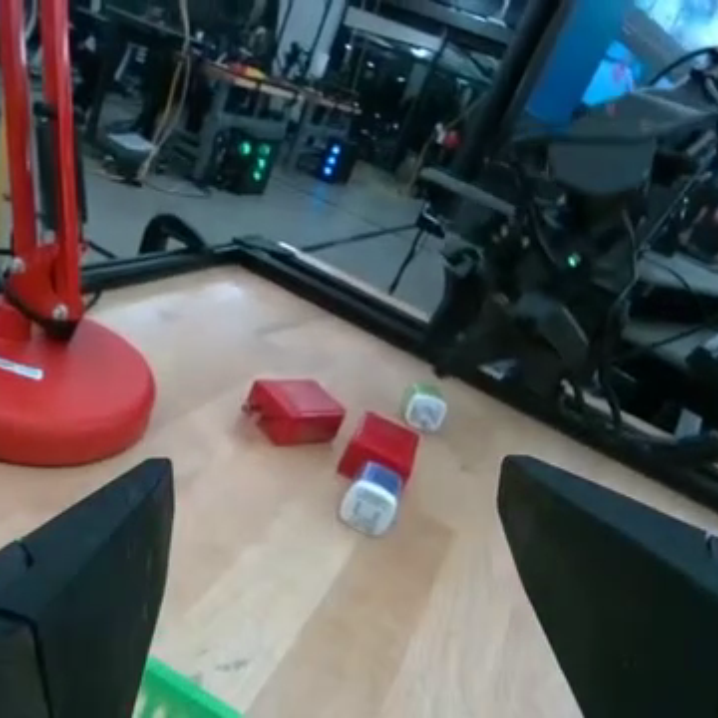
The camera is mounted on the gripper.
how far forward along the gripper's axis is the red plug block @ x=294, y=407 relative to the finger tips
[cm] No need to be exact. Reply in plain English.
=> Along the tool axis, the red plug block @ x=294, y=407 sits beyond the tool tip by 30 cm.
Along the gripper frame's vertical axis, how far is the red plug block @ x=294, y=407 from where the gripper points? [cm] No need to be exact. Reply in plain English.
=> The gripper's vertical error to the red plug block @ x=294, y=407, expressed in its own frame, is 12 cm down.
